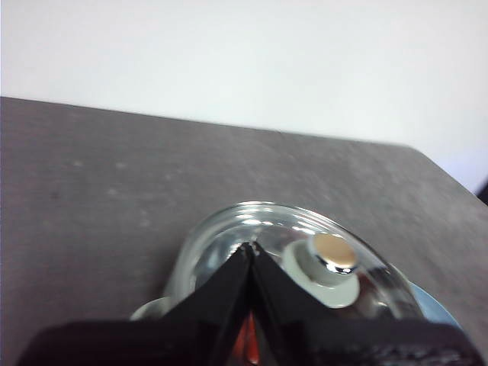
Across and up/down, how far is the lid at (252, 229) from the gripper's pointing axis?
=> Shift 2 millimeters to the right and 107 millimeters down.
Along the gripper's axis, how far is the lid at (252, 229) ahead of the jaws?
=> Close to 219 millimeters.
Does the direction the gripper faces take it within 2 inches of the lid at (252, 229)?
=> No.
